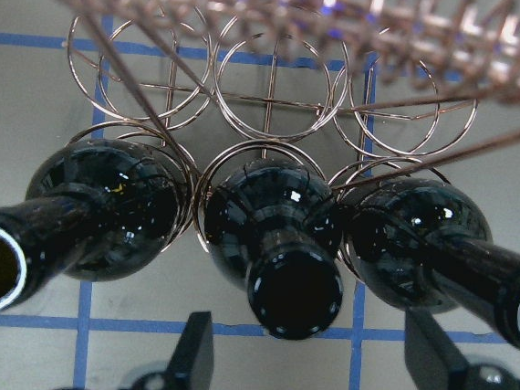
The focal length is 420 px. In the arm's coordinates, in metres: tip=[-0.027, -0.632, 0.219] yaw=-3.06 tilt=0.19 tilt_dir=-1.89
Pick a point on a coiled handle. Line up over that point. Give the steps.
Coiled handle: at (347, 16)
Spot straight below the gripper: (272, 258)
Offset right in the image ≈ -0.006 m, ignoring height (the point only appears right of the landing spot because of the viewpoint)
Offset up in the image ≈ 0.077 m
Image right, in the arm's axes = (cos(yaw), sin(yaw)) = (cos(-3.06), sin(-3.06)) = (-0.997, -0.082)
Image up, in the arm's axes = (-sin(yaw), cos(yaw)) = (0.082, -0.997)
Move = offset right × image right + offset up × image up = -0.006 × (-0.997, -0.082) + 0.077 × (0.082, -0.997) = (0.012, -0.076) m
Goal = tip + move = (-0.027, -0.632) + (0.012, -0.076) = (-0.015, -0.708) m
Distance to move = √(0.012² + (-0.076)²) = 0.077 m
Already lined up (within 0.02 m)? 0.077 ≥ 0.02, so no
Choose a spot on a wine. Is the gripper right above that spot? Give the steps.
Wine: at (287, 255)
Spot straight below the gripper: (272, 258)
Offset right in the image ≈ -0.010 m, ignoring height (the point only appears right of the landing spot because of the viewpoint)
Offset up in the image ≈ 0.032 m
Image right, in the arm's axes = (cos(yaw), sin(yaw)) = (cos(-3.06), sin(-3.06)) = (-0.997, -0.082)
Image up, in the arm's axes = (-sin(yaw), cos(yaw)) = (0.082, -0.997)
Move = offset right × image right + offset up × image up = -0.010 × (-0.997, -0.082) + 0.032 × (0.082, -0.997) = (0.013, -0.031) m
Goal = tip + move = (-0.027, -0.632) + (0.013, -0.031) = (-0.014, -0.663) m
Distance to move = √(0.013² + (-0.031)²) = 0.034 m
Lined up (within 0.02 m)? 0.034 ≥ 0.02, so no
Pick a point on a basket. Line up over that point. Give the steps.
Basket: at (265, 89)
Spot straight below the gripper: (272, 258)
Offset right in the image ≈ -0.004 m
Offset up in the image ≈ 0.150 m
Image right, in the arm's axes = (cos(yaw), sin(yaw)) = (cos(-3.06), sin(-3.06)) = (-0.997, -0.082)
Image up, in the arm's axes = (-sin(yaw), cos(yaw)) = (0.082, -0.997)
Move = offset right × image right + offset up × image up = -0.004 × (-0.997, -0.082) + 0.150 × (0.082, -0.997) = (0.016, -0.149) m
Goal = tip + move = (-0.027, -0.632) + (0.016, -0.149) = (-0.011, -0.781) m
Distance to move = √(0.016² + (-0.149)²) = 0.150 m
Already lined up (within 0.02 m)? 0.150 ≥ 0.02, so no
